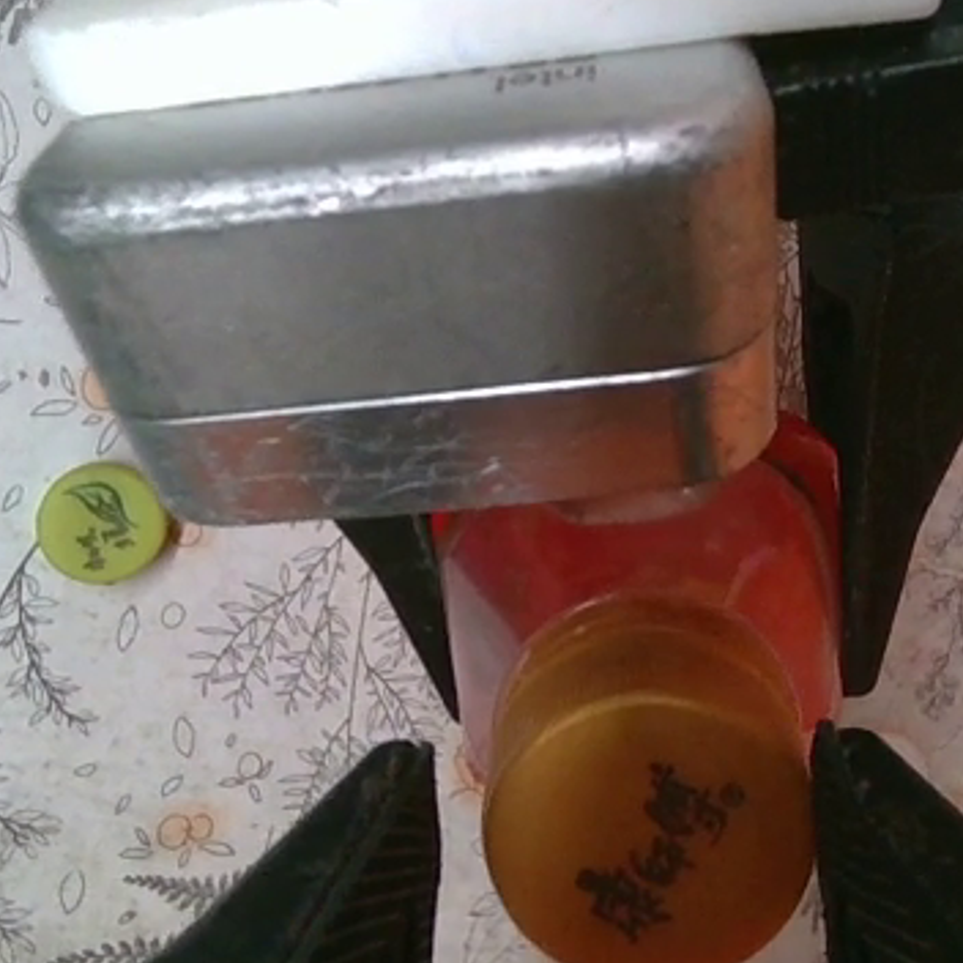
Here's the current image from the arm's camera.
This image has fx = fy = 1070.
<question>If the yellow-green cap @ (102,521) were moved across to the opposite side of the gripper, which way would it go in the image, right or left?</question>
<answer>right</answer>
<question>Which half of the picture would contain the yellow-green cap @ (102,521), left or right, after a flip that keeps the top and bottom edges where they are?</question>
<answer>right</answer>
